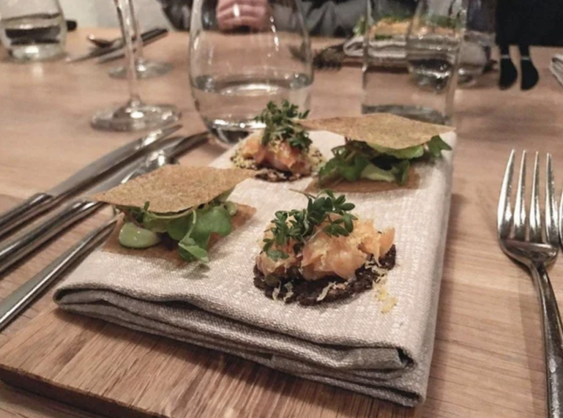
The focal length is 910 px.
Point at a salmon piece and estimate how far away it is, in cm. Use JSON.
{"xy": [331, 253], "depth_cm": 35.9}
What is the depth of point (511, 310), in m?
0.39
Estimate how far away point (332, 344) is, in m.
0.34
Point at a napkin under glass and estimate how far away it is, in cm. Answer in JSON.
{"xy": [291, 326], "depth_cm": 34.3}
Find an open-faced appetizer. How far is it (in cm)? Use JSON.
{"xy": [177, 209], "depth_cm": 39.3}
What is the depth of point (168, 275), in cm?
38.1
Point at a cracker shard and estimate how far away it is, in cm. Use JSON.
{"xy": [175, 188], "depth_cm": 42.1}
